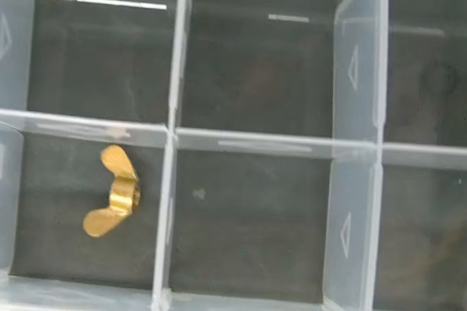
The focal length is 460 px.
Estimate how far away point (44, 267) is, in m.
0.214
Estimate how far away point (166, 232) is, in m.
0.161
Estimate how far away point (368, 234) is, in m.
0.162
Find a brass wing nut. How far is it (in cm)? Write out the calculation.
Location: (123, 198)
Endpoints: (105, 234), (126, 155)
Apparent size = sqrt((126 - 105)^2 + (234 - 155)^2) = 82 px
Actual size: about 3.4 cm
Distance = focal length * actual size / apparent size = 460 * 3.4 / 82 = 19.1 cm
